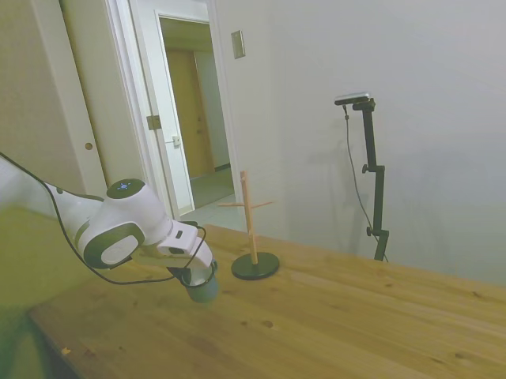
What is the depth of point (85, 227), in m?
0.581
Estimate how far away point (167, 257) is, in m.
0.725
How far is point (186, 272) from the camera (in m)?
0.789
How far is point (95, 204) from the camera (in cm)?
64.5
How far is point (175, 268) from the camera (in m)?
0.765
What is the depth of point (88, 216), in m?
0.604
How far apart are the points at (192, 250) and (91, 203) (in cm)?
23.1
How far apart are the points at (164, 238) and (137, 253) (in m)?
0.130
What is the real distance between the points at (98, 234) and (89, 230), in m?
0.022
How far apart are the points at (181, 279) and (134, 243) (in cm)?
24.8
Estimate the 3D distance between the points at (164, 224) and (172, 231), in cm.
3.0
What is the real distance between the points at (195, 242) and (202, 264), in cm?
5.4
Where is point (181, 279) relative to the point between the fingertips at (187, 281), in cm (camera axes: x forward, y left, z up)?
-2.4, 1.1, 1.1
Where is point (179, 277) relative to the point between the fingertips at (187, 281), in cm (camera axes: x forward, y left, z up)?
-3.1, 1.6, 1.9
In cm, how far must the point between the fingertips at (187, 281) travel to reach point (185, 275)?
5.0
